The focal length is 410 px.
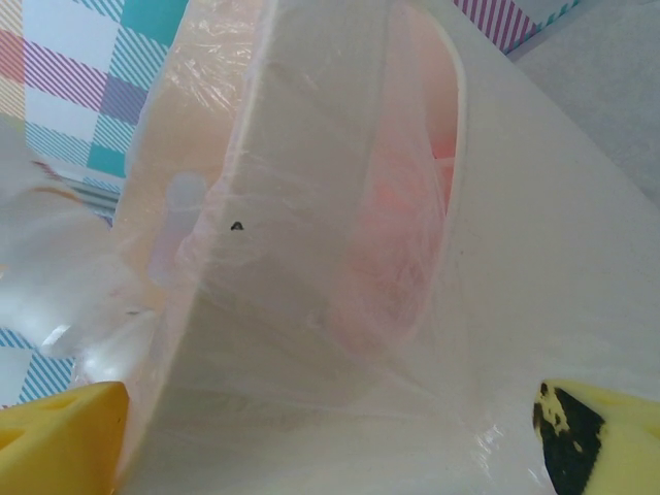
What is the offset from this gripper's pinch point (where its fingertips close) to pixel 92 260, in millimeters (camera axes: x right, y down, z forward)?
(-146, -28, 156)

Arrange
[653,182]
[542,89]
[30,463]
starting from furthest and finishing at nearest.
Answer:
[542,89], [653,182], [30,463]

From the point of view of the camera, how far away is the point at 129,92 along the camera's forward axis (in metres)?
0.53

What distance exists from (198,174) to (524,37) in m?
0.36

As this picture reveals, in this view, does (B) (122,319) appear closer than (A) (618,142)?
Yes

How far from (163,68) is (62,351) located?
0.18 metres

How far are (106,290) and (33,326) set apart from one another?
41mm

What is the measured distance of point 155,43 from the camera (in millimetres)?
455

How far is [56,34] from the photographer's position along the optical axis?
44.9 centimetres

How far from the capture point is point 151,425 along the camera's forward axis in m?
0.08

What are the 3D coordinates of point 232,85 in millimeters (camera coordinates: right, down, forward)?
(-59, -105, 258)

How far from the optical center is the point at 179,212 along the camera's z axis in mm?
285

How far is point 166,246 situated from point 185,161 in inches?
2.45

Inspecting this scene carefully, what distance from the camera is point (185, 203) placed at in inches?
11.28

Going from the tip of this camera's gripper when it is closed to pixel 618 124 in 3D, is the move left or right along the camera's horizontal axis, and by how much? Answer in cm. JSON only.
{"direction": "right", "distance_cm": 22.2}

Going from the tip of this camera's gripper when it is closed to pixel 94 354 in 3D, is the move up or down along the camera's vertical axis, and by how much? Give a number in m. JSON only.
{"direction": "down", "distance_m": 0.024}

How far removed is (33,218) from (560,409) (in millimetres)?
265

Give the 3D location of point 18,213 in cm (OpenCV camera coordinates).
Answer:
(-16.9, -1.9, 22.1)

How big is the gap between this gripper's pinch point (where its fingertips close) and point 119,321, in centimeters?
19.2

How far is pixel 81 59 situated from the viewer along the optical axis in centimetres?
48.1

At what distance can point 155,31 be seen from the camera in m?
0.44

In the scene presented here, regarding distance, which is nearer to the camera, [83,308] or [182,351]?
[182,351]

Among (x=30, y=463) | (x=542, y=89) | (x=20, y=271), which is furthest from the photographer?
(x=542, y=89)

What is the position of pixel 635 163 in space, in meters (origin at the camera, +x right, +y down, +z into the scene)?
(0.224, -0.062, 0.289)

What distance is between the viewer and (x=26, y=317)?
0.746 feet

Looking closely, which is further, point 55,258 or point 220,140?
point 220,140

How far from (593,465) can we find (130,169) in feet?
0.94
